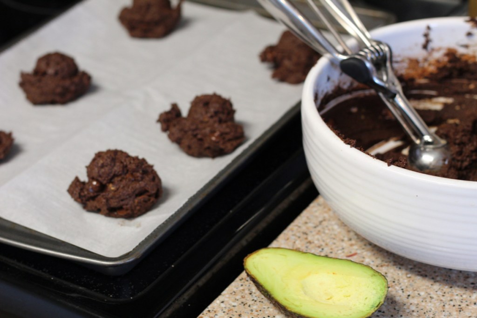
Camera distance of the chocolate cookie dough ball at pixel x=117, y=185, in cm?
57 cm

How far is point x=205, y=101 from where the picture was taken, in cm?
63 cm

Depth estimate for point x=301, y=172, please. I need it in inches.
24 in

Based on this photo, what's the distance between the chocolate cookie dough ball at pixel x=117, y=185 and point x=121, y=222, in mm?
24 mm

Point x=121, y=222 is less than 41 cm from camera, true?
no

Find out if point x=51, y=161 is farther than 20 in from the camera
yes

